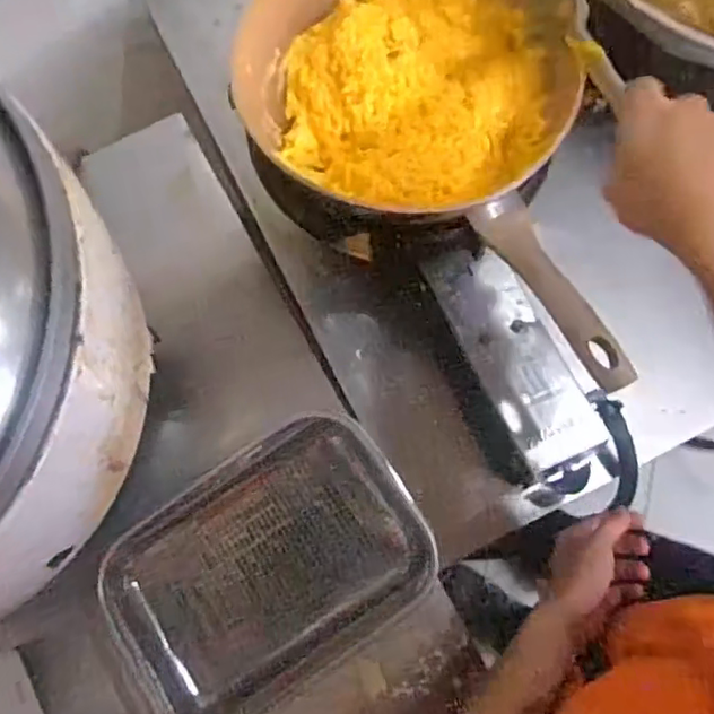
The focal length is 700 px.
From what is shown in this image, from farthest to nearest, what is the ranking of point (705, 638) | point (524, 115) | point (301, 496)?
1. point (301, 496)
2. point (524, 115)
3. point (705, 638)

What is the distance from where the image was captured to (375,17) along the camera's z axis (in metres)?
0.64

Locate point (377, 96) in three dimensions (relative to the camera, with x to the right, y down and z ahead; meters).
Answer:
(0.019, -0.237, 0.639)

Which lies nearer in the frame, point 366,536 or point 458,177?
point 458,177

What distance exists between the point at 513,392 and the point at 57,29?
2.327 ft

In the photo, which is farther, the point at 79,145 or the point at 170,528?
the point at 79,145

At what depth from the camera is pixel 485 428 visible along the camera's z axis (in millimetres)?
674

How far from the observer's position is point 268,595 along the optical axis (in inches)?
27.08

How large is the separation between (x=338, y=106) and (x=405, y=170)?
8.9 centimetres

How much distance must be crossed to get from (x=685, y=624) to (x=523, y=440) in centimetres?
19.9

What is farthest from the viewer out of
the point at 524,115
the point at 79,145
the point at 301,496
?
the point at 79,145

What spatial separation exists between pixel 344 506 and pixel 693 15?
1.710ft

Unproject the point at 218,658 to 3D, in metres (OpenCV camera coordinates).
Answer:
(-0.131, 0.286, 0.666)

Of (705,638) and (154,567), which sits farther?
(154,567)

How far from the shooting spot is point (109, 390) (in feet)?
1.57

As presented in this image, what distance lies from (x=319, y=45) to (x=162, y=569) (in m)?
0.52

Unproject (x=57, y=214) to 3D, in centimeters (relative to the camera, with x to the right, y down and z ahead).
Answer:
(-18.4, -8.8, 43.1)

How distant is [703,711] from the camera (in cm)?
54.0

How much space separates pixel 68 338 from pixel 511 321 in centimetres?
39.4

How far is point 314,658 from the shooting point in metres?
0.67

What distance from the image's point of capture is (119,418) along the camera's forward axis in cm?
51.9

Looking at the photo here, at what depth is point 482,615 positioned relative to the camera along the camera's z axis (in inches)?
25.42

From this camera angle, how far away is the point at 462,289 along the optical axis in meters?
0.66
